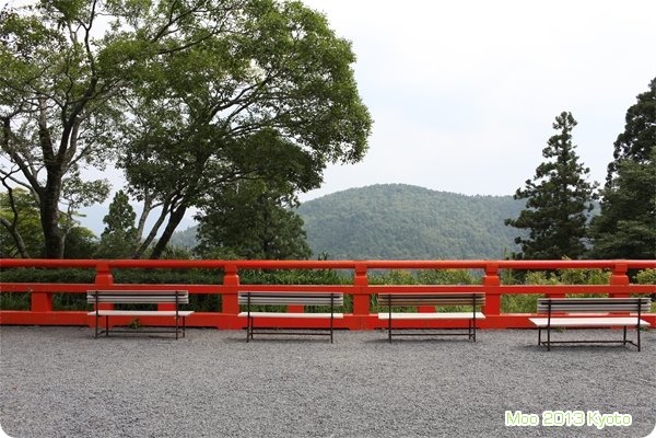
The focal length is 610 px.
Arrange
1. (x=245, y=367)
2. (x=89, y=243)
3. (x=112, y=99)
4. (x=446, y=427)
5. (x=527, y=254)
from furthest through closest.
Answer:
(x=527, y=254)
(x=89, y=243)
(x=112, y=99)
(x=245, y=367)
(x=446, y=427)

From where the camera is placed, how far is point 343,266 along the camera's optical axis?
965 centimetres

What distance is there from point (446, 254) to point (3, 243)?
5363 cm

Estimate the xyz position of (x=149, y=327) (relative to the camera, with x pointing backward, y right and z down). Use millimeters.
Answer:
(-9961, -2919, 1776)

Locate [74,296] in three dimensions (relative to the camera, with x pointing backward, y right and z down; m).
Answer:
(-11.99, -4.98, 1.52)

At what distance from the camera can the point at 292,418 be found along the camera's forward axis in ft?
17.6

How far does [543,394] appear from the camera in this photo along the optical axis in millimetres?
6184

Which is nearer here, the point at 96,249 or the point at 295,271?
the point at 295,271

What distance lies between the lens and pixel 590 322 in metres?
8.45

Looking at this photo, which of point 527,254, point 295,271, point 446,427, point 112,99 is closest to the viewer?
point 446,427

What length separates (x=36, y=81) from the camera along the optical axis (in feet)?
47.6

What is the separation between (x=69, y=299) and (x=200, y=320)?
3.50 meters

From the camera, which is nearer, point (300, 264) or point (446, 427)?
point (446, 427)

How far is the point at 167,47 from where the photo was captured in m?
17.2

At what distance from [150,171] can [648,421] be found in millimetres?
13325

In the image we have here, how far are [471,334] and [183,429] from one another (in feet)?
16.9

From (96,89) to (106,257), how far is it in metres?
6.41

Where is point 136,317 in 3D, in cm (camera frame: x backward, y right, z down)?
(-986, -310, 158)

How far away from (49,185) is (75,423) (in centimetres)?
1378

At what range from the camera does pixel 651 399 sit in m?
6.05

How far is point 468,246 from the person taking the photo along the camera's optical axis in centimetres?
7506

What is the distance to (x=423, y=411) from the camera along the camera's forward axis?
558 cm

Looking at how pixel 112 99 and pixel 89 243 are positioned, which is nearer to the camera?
pixel 112 99
